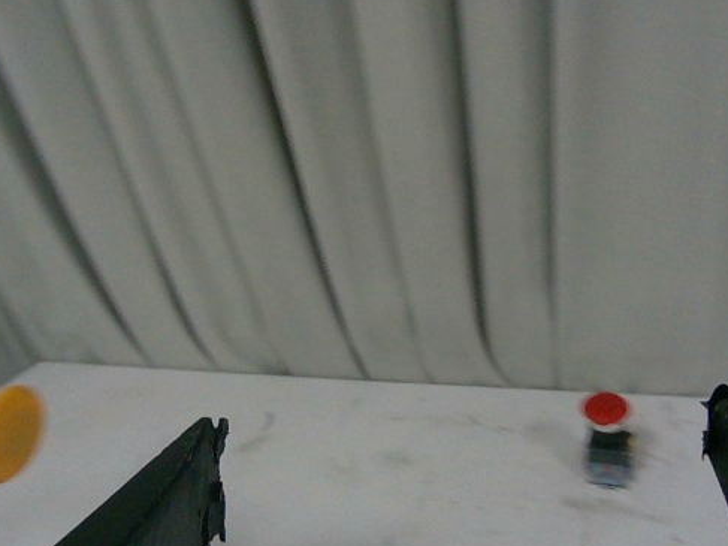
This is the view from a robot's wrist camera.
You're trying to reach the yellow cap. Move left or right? To reach the yellow cap, the hand has to go left.
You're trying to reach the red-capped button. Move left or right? To reach the red-capped button, the hand has to go right.
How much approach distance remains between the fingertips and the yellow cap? Measured along the approach axis, the fingertips are short of the yellow cap by 79 mm.
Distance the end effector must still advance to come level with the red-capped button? The fingertips would come level with the red-capped button after a forward move of 295 mm.
